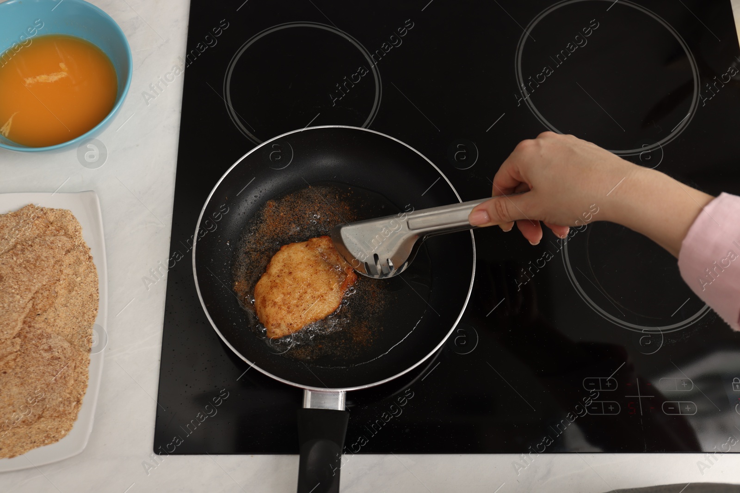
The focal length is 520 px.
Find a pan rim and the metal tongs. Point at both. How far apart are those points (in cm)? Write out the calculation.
Pan rim: pixel (292, 382), depth ≈ 41.5 cm
Metal tongs: pixel (397, 237), depth ≈ 44.6 cm
Gap in the image plane ≈ 14.4 cm
Depth gap = 44.6 − 41.5 = 3.1 cm
Straight-line distance = √(gap in the image plane² + depth gap²) = √(14.4² + 3.1²) = 14.7 cm
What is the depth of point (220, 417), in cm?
43.5
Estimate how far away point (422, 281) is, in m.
0.48
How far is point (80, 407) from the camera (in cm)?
42.0
